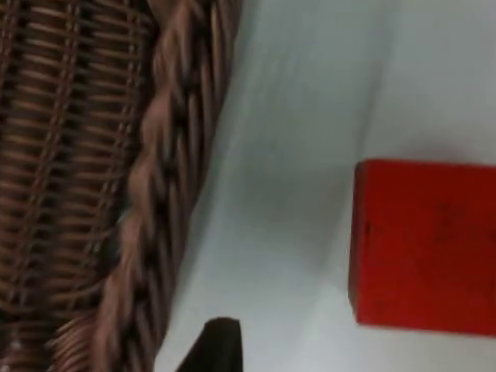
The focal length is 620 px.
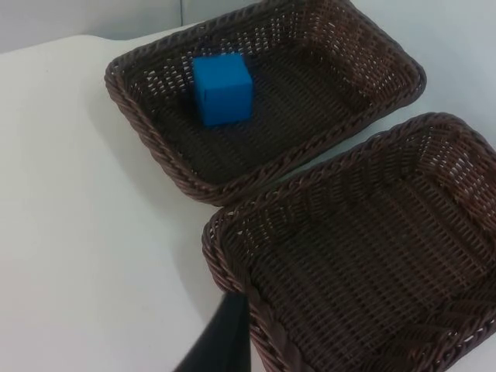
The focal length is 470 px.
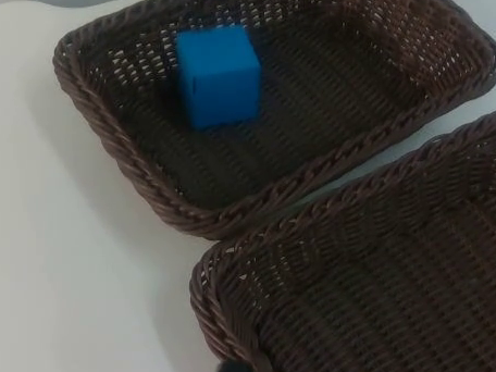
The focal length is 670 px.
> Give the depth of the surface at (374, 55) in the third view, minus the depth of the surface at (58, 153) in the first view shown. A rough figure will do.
34 cm
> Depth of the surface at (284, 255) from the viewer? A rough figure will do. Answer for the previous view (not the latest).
~44 cm
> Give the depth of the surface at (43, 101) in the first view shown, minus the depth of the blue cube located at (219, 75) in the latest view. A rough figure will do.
-24 cm
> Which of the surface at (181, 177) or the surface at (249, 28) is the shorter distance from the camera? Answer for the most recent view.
the surface at (181, 177)
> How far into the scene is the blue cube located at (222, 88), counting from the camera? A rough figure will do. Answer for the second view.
~46 cm
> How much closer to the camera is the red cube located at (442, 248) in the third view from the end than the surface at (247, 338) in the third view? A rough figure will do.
21 cm
